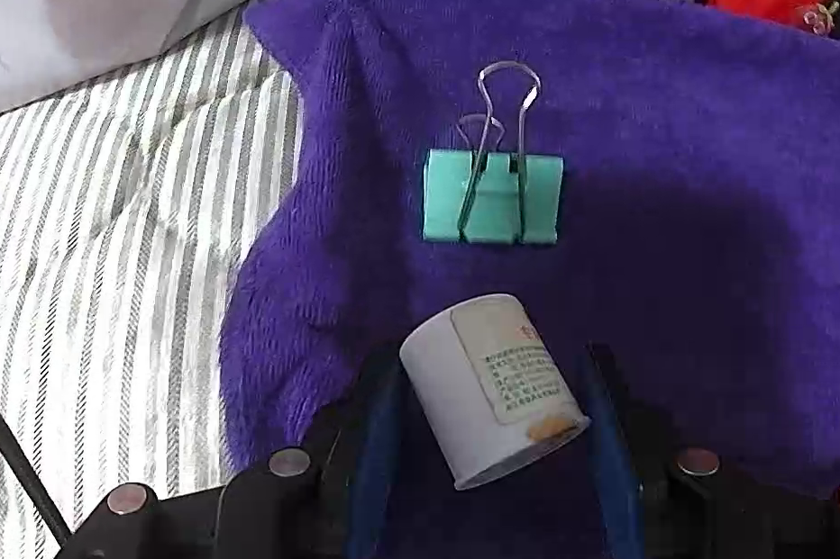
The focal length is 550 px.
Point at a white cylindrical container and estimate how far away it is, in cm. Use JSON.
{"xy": [497, 401], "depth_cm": 9.6}
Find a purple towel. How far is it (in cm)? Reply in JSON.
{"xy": [753, 275], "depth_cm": 18.3}
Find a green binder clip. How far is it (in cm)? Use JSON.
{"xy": [482, 194], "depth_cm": 16.4}
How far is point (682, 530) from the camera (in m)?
0.068
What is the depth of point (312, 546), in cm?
6.6
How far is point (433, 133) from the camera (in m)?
0.188
